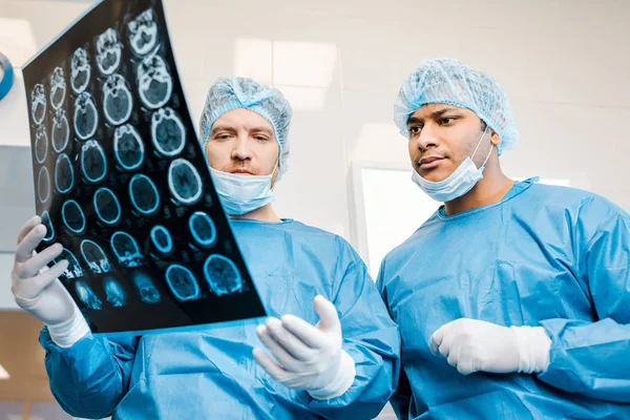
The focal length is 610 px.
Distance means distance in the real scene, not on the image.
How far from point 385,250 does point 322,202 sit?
11.5 inches

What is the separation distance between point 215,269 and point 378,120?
1.58 m

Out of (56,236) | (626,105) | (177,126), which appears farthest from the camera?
(626,105)

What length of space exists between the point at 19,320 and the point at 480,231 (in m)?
1.64

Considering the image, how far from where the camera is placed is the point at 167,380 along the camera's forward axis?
1.28 meters

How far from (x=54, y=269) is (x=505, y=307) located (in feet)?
3.18

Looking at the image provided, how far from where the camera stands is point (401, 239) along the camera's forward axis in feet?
7.19

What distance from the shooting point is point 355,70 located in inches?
101

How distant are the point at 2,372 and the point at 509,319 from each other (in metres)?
2.01

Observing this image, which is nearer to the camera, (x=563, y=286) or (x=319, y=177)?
(x=563, y=286)

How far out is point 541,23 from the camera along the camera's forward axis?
9.39ft

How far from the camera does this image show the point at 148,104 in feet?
3.20

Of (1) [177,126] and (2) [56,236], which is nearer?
(1) [177,126]

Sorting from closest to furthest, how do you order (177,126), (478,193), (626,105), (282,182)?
1. (177,126)
2. (478,193)
3. (282,182)
4. (626,105)

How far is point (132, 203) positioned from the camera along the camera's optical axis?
1.05 m

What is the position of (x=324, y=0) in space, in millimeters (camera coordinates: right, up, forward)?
(45, 939, 2715)

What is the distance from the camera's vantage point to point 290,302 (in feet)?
4.64

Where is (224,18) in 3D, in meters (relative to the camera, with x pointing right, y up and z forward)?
(-0.39, 0.82, 2.58)

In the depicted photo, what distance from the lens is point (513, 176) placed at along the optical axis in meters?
2.39

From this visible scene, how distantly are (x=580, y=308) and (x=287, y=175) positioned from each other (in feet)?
3.89

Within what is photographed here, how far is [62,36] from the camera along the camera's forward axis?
1.13 m

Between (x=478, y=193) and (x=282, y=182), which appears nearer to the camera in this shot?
(x=478, y=193)

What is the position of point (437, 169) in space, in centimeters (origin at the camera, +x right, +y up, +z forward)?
(32, 11, 160)
